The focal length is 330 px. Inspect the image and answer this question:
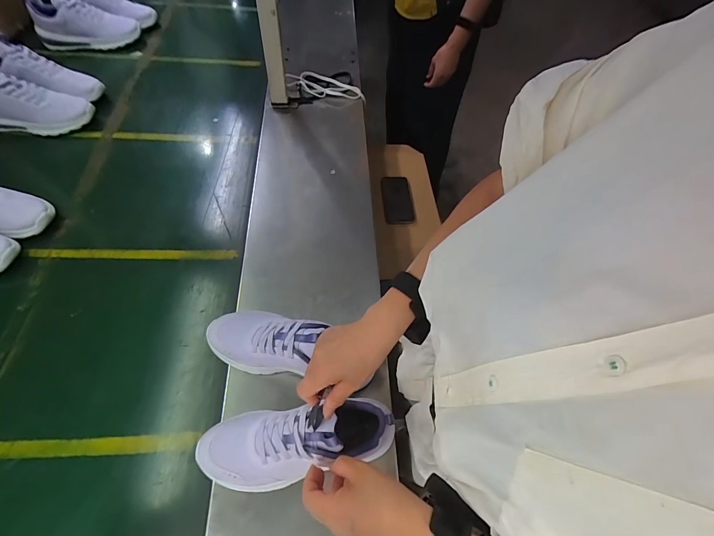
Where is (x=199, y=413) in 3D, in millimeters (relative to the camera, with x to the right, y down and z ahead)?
(-250, 231, 528)

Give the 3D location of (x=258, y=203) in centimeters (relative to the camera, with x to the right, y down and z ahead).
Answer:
(-21.2, -13.8, 71.4)

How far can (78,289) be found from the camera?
615 millimetres

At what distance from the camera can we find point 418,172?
38.42 inches

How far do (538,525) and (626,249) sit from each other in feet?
0.531

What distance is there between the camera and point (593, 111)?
22.8 centimetres

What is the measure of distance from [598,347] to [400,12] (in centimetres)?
103.8

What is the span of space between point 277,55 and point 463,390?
797 millimetres

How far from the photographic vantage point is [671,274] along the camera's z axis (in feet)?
0.541

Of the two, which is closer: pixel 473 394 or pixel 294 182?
pixel 473 394

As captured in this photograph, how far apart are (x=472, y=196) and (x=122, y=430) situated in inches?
24.20

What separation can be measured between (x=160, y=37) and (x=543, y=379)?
4.203 ft

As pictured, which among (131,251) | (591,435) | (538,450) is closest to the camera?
(591,435)

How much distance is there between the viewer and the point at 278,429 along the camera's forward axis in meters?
0.432

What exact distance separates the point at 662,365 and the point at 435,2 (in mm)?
1000

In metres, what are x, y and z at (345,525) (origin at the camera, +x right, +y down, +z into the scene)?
(-0.012, 0.251, 0.324)

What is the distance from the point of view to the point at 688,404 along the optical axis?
145mm

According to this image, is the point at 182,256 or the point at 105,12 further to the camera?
the point at 105,12

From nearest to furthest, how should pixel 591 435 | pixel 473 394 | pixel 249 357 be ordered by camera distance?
pixel 591 435 < pixel 473 394 < pixel 249 357

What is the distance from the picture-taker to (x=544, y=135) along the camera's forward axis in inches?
9.73

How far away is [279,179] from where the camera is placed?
750mm

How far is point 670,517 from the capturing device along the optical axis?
144mm

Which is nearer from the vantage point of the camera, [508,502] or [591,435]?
[591,435]
